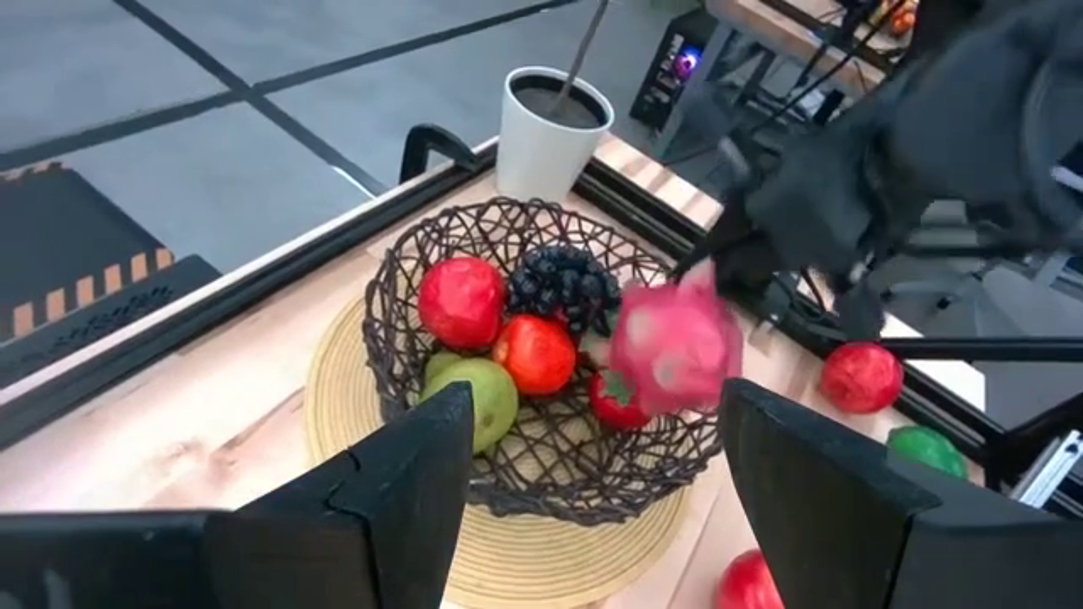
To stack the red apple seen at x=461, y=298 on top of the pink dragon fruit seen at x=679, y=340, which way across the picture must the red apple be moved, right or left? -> Right.
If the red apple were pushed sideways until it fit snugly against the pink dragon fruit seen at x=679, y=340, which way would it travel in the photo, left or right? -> Right.
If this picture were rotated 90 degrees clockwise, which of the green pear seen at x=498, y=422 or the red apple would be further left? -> The green pear.
